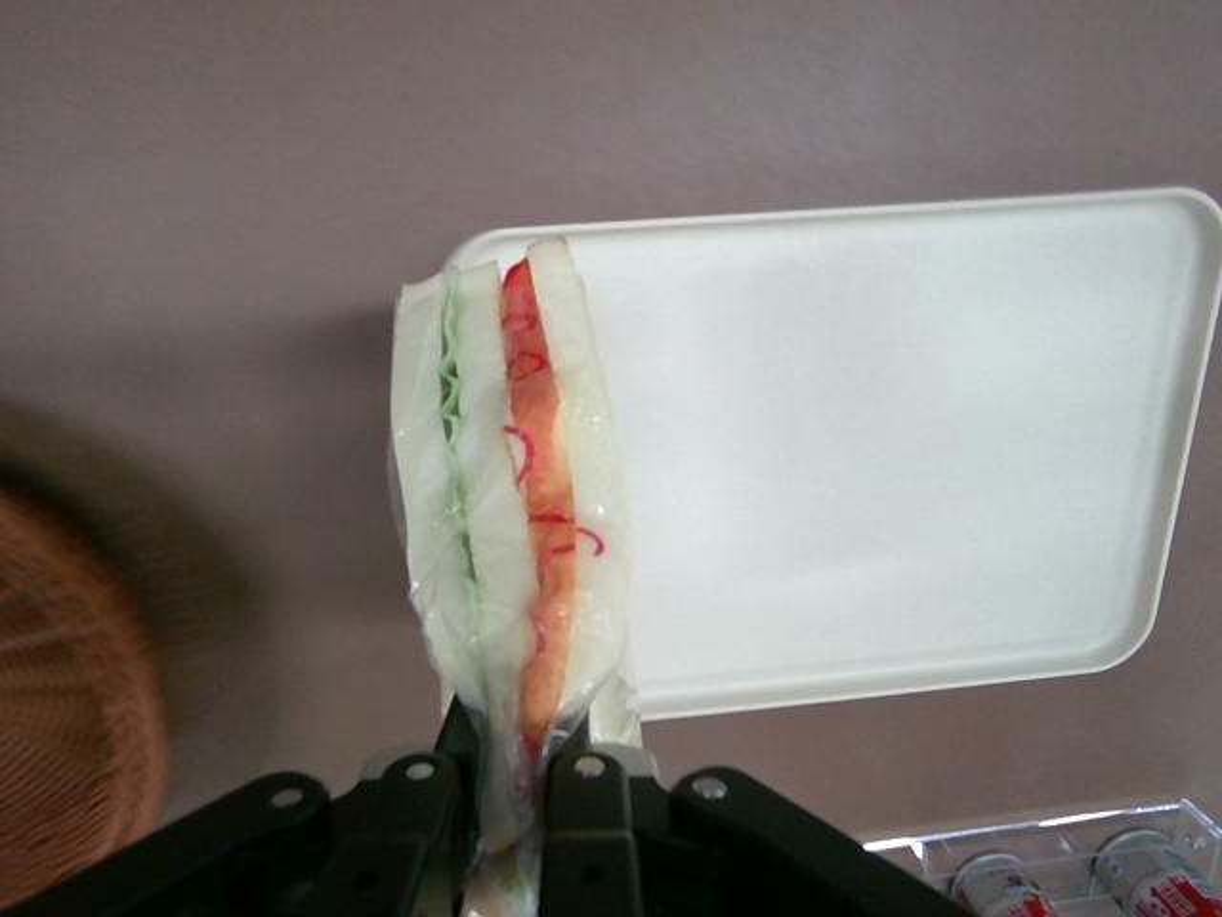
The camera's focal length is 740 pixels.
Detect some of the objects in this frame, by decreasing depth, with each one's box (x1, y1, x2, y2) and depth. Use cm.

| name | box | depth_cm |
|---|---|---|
| clear plastic container | [865, 800, 1222, 917] | 47.0 |
| silver red can | [1092, 829, 1222, 917] | 45.7 |
| white rectangular tray | [451, 189, 1222, 718] | 38.4 |
| brown wicker basket | [0, 489, 168, 907] | 37.0 |

